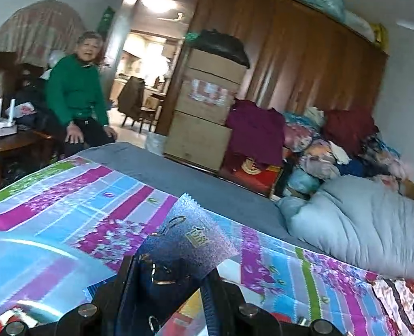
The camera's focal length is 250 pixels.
the surface at (x=185, y=120) distance from lens ... 1785 millimeters
3D dist the grey duvet at (x=366, y=230) to the dark blue glittery snack packet at (x=189, y=238) ... 1170 millimeters
3D dist the green sweater at (x=75, y=93) to the flowered bedspread at (x=100, y=194) ... 1078 millimeters
depth reading for the surface at (x=342, y=45) ... 1957 millimeters
extra depth of the green sweater at (x=75, y=93) over the surface at (x=336, y=266) ... 588 millimeters
nearer of the flowered bedspread at (x=100, y=194) and the dark blue glittery snack packet at (x=189, y=238) ... the dark blue glittery snack packet
